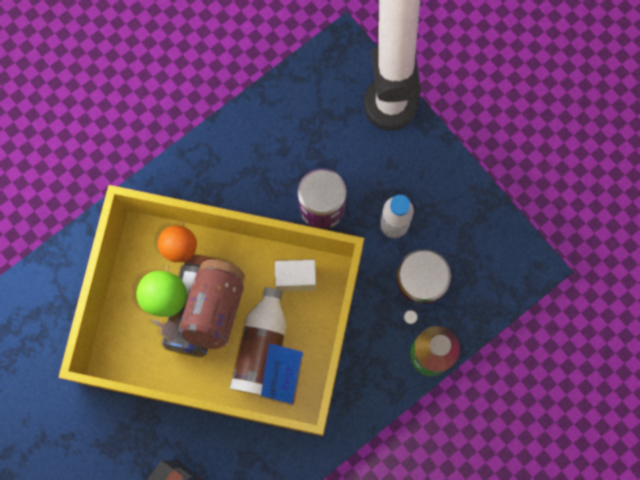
Euclidean the jar @ (212, 304)–pixel (312, 2) ... 4 ft
pixel (312, 2) depth value ... 8 ft
the can @ (322, 198) distance from pixel (126, 254) ... 1 ft
nearer of the bottle @ (258, 341) and pixel (392, 14) ... pixel (392, 14)
the can @ (322, 198) camera distance ... 5 ft
